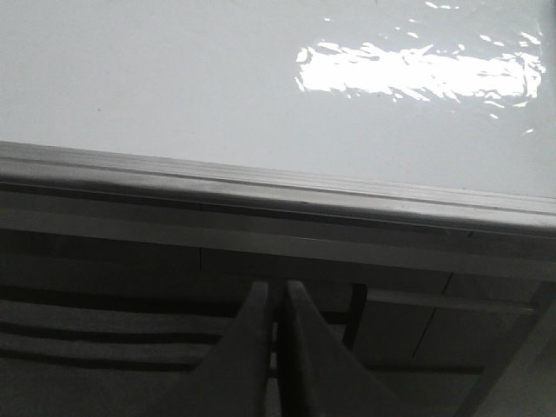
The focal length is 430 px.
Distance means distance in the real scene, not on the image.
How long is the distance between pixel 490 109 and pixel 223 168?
0.155 m

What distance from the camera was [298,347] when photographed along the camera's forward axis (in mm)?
82

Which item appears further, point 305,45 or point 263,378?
point 305,45

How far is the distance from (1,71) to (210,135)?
12.1 centimetres

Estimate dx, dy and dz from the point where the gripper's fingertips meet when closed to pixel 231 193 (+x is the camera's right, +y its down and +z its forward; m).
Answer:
(-0.024, -0.032, 0.105)

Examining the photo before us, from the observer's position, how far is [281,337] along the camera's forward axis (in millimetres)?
103

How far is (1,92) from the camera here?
0.236 m

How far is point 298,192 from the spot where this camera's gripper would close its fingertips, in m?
0.117

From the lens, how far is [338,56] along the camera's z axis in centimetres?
24.9

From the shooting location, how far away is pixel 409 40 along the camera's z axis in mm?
253

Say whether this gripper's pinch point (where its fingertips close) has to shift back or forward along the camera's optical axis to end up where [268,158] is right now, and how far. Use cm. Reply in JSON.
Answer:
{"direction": "forward", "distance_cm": 11.8}

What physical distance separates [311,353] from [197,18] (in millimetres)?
223

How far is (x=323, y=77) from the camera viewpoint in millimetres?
246

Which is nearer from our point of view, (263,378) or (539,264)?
(263,378)

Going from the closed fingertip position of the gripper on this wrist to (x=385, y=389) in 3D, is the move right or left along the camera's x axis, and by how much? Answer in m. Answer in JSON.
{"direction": "right", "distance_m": 0.018}

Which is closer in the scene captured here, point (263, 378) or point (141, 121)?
point (263, 378)

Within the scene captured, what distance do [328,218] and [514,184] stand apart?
0.104 meters

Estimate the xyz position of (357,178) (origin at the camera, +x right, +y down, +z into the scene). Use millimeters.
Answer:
(43, -7, 233)

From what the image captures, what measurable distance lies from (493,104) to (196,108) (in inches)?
6.62

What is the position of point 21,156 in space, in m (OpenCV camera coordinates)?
(-0.130, -0.017, 0.218)

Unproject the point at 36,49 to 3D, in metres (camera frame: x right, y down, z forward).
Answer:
(-0.136, -0.079, 0.243)

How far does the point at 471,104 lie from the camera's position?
24.6 centimetres

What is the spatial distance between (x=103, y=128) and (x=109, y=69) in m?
0.035

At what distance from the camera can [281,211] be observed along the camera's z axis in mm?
225

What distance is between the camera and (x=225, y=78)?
9.60 inches
